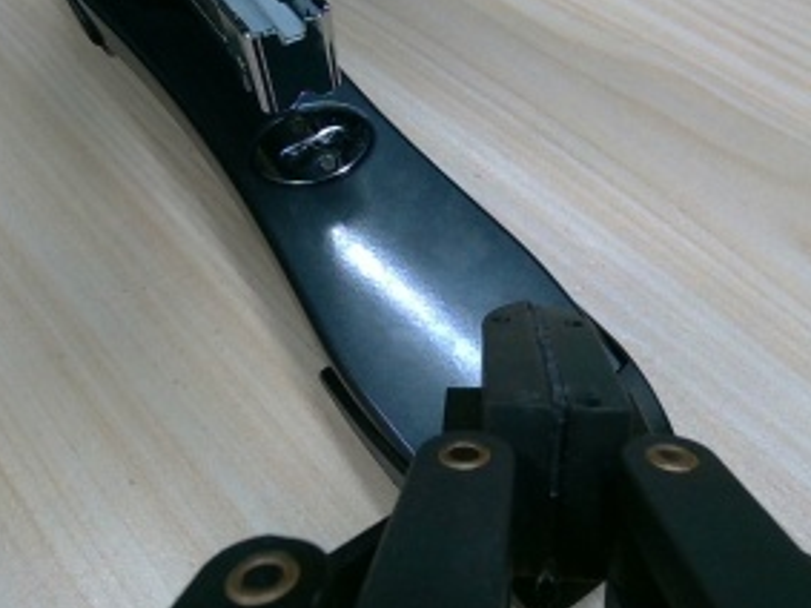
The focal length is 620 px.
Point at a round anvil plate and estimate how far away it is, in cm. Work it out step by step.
Pixel: (313, 141)
Edges: (259, 144), (371, 144)
Size in pixels = 371 - 259 = 112 px
Real size: about 2.5 cm
Depth = focal length * real size / size in pixels = 620 * 2.5 / 112 = 13.8 cm
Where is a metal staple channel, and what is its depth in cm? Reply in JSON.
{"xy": [270, 21], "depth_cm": 12.1}
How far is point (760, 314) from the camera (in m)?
0.138
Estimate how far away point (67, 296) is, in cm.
14.0
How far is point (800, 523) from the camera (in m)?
0.116
